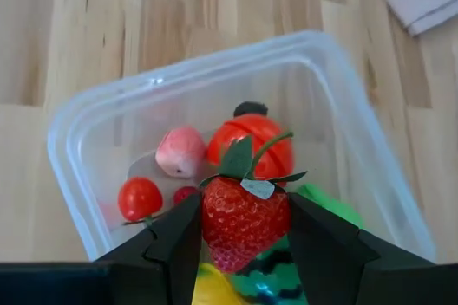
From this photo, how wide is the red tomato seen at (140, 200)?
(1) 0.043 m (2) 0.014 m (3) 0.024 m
(3) 0.024 m
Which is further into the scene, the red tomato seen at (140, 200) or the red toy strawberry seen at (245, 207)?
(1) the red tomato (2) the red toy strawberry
(1) the red tomato
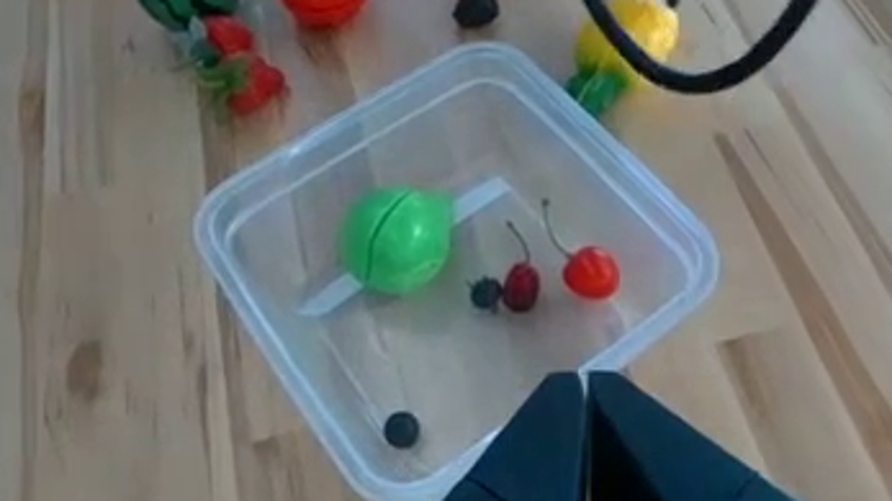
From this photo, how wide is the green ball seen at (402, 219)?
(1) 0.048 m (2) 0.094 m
(1) 0.048 m
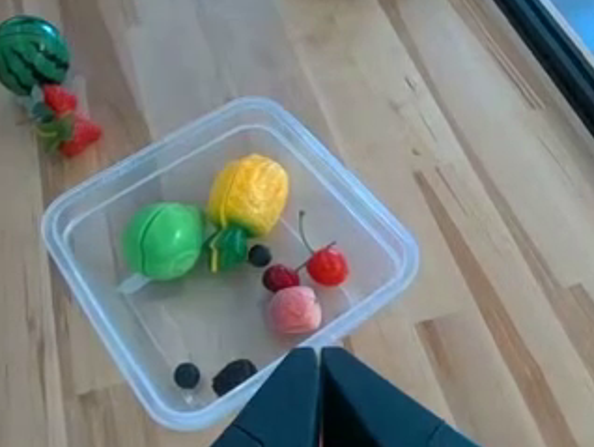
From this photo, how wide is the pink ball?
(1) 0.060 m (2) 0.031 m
(2) 0.031 m
